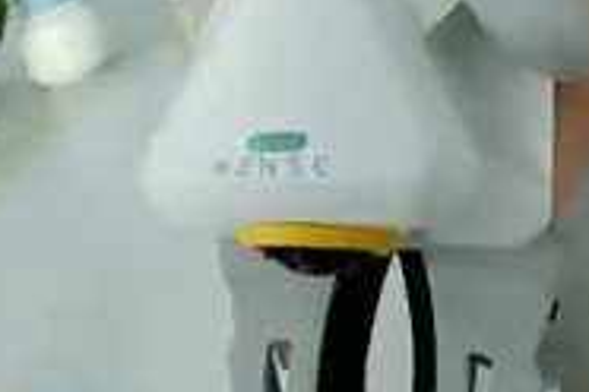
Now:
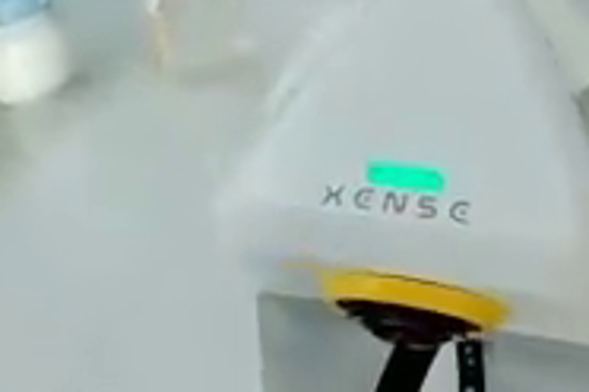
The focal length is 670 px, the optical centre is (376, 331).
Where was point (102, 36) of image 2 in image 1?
[133, 17]
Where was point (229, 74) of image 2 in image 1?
hidden
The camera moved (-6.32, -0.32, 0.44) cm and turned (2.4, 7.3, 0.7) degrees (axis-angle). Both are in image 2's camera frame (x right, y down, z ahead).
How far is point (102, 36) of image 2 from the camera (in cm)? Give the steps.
Match in image 1: (133, 17)
Lens distortion: too large to triangulate
Depth ≈ 79.3 cm
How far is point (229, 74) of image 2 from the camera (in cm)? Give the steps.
Match in image 1: hidden, so can't triangulate
Depth ≈ 62.2 cm
